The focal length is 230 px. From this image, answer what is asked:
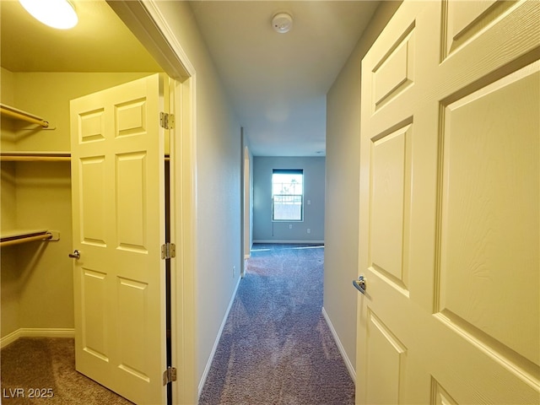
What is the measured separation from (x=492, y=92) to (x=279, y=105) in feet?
8.49

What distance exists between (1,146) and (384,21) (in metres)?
3.10

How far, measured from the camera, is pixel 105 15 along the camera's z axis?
55.1 inches

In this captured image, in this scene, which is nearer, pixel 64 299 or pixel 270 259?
pixel 64 299

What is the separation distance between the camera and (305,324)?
2.45 metres

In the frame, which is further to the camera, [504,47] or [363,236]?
[363,236]

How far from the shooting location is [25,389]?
62.6 inches

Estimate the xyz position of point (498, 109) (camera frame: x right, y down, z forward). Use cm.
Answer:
(49, -20, 50)

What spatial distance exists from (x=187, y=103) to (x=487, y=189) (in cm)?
138

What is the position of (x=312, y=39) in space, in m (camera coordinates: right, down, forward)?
(0.30, -1.15, 1.63)

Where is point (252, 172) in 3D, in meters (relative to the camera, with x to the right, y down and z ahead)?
(-0.49, -0.84, 6.50)

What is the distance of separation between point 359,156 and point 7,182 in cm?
299

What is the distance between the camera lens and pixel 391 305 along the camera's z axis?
88 cm

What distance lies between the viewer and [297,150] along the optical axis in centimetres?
578

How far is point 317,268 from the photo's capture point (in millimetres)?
4426

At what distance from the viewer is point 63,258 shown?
2.15 meters

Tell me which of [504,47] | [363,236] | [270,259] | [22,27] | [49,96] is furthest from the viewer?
[270,259]

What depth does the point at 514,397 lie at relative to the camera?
1.50 ft

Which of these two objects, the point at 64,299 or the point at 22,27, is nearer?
the point at 22,27

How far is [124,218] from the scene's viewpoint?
146 centimetres

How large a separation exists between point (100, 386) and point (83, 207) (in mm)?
1265

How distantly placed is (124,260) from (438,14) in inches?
73.2

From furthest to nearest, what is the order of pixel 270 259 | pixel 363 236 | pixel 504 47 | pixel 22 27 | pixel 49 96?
pixel 270 259, pixel 49 96, pixel 22 27, pixel 363 236, pixel 504 47
